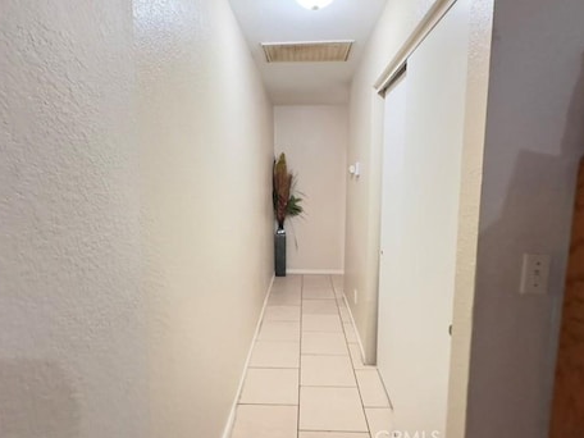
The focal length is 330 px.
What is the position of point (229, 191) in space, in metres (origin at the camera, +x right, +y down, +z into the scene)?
(-0.37, -0.16, 1.96)

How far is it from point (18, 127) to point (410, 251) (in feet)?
5.00

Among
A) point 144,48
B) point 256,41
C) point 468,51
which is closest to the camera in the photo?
point 144,48

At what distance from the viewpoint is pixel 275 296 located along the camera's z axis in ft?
13.0

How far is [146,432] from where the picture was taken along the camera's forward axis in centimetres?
88

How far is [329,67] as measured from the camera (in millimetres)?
3146

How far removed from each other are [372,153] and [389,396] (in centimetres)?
166

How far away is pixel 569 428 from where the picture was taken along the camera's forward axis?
93 centimetres

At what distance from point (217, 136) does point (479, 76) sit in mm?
1153

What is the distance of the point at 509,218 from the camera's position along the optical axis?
94 centimetres

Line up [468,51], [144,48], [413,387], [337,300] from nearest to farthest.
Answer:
[144,48]
[468,51]
[413,387]
[337,300]

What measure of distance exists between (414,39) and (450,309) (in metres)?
1.19

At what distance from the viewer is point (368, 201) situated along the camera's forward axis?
255cm

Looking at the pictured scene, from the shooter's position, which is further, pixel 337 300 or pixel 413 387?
pixel 337 300

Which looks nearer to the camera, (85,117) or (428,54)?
(85,117)

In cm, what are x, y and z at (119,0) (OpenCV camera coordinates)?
(-39, -49, 74)

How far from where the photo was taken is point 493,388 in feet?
3.29

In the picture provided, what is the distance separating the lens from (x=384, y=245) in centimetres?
220

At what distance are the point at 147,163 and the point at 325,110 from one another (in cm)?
412

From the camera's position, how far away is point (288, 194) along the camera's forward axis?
4696mm

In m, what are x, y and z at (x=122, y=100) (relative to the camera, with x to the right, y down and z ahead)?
(-0.39, -0.27, 0.75)

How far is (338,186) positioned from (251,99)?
90.0 inches

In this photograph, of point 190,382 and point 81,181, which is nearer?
point 81,181
